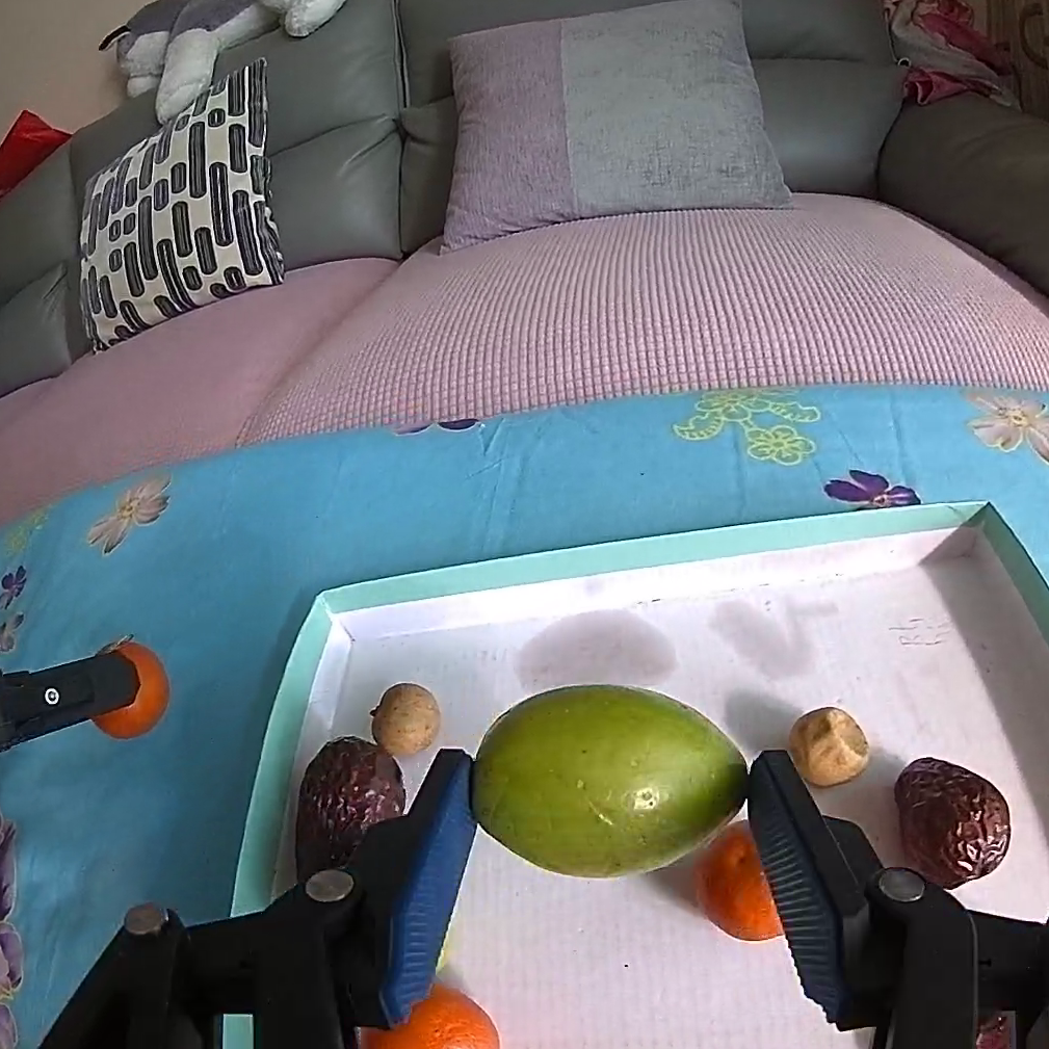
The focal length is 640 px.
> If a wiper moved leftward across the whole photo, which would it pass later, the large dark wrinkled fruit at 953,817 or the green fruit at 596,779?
The green fruit
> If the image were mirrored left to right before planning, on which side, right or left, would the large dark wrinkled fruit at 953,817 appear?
Left
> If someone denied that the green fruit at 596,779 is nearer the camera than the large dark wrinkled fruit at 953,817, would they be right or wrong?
Wrong
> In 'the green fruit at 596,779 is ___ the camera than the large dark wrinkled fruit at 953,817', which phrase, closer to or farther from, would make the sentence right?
Closer to
